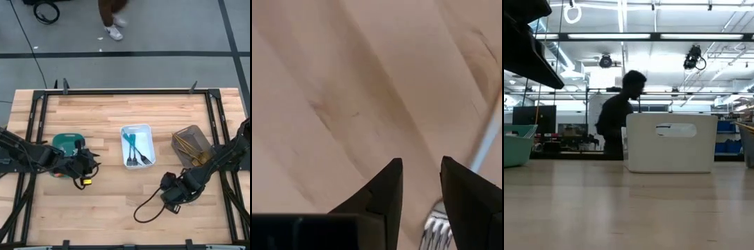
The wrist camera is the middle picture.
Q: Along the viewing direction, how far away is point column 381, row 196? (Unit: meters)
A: 0.067 meters
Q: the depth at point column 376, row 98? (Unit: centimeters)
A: 13.5 centimeters
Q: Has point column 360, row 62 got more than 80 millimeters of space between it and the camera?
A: yep
